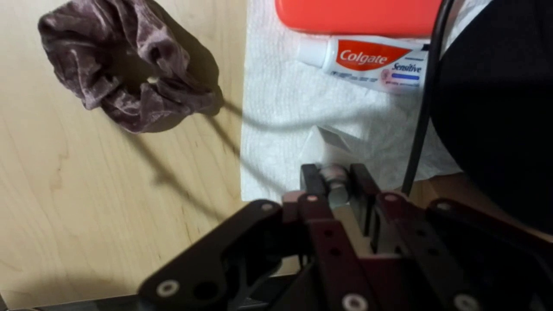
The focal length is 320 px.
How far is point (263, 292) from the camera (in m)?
0.287
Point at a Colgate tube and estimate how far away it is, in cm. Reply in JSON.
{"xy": [372, 62], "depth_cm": 21.4}
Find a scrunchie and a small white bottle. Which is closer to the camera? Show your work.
Scrunchie: at (130, 65), depth ≈ 22.6 cm
Small white bottle: at (326, 149), depth ≈ 17.4 cm
Depths: 17.4 < 22.6
Closer to the camera: small white bottle
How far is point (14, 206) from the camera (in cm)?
25.8
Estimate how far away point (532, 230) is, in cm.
20.1
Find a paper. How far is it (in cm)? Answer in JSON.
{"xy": [267, 142], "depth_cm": 24.4}
